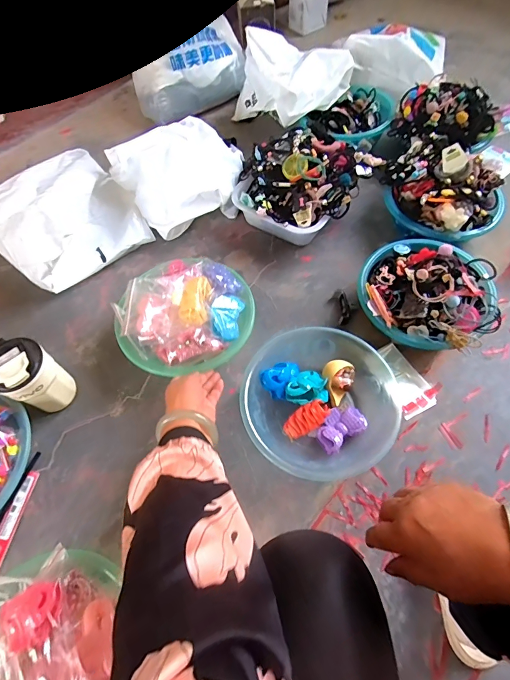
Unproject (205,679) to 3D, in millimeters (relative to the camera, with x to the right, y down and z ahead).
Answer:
(-26, 178, 193)

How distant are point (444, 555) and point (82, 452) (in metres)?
0.539

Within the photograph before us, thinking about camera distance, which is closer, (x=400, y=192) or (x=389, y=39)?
(x=400, y=192)

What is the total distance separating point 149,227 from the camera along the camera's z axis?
0.784 m

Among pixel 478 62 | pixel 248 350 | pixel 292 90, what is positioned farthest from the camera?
pixel 478 62

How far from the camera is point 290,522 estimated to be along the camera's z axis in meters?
0.549

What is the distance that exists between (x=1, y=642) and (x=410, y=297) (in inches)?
27.85

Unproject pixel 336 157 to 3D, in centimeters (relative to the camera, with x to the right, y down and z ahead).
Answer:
(17.0, -37.9, 76.6)

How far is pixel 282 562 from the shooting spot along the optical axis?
1.114 ft

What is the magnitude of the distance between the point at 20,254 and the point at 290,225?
0.523 meters

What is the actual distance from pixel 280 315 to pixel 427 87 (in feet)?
2.030

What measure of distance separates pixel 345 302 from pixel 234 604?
1.802ft

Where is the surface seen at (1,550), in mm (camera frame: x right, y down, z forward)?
(-373, 311, 542)

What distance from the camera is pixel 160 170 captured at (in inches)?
31.12

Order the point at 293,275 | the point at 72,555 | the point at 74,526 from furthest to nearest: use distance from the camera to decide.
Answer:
1. the point at 293,275
2. the point at 74,526
3. the point at 72,555

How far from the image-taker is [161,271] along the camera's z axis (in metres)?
0.670

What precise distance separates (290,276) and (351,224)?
8.39 inches

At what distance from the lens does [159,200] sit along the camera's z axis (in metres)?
0.775

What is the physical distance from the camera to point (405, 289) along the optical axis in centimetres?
61.3

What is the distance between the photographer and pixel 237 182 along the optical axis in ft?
2.674

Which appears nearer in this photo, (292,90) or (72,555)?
(72,555)

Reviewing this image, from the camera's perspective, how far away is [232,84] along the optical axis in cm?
102.8

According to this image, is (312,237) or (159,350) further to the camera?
(312,237)
